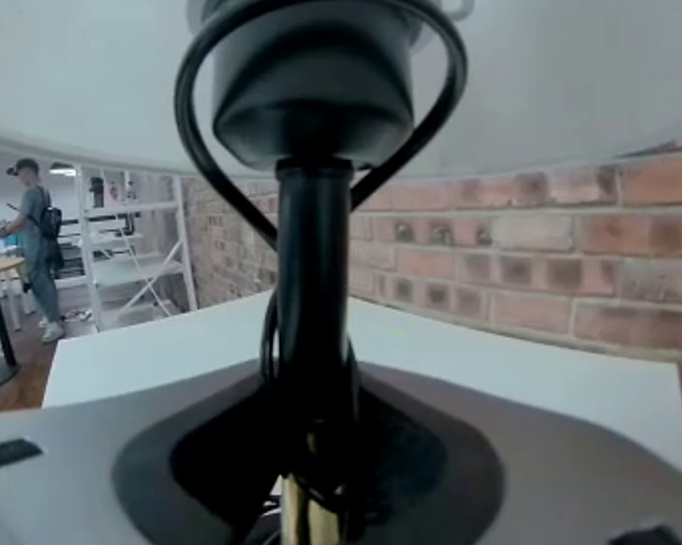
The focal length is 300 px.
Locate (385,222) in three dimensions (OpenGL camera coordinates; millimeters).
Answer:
(89, 96, -580)

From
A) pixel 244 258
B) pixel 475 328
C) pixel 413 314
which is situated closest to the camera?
pixel 475 328

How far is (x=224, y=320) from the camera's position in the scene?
0.60 meters

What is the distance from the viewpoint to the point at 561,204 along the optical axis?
351 millimetres

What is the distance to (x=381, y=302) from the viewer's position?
640 mm

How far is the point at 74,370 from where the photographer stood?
0.38m

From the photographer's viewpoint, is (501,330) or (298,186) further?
(501,330)

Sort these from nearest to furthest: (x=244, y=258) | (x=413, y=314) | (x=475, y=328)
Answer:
(x=475, y=328) → (x=413, y=314) → (x=244, y=258)

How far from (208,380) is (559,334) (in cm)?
49.7

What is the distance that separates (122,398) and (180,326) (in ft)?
0.79

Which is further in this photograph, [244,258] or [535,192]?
[244,258]

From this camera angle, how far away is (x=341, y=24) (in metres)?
0.06

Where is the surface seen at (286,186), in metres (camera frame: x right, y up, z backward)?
(-0.015, 0.023, -0.077)

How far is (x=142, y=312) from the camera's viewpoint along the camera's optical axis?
1699 millimetres

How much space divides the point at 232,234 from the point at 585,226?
1133mm

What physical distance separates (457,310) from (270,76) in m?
0.52

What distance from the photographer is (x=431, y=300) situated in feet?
1.80

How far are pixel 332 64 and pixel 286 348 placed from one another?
0.250 ft

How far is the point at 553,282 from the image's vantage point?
0.39m

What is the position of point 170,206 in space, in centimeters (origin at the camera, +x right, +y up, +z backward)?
(-104.2, 37.0, -162.3)

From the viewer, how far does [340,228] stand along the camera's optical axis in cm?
8.2

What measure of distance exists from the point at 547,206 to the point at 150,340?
2.250 ft

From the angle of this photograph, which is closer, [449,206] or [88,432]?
[88,432]
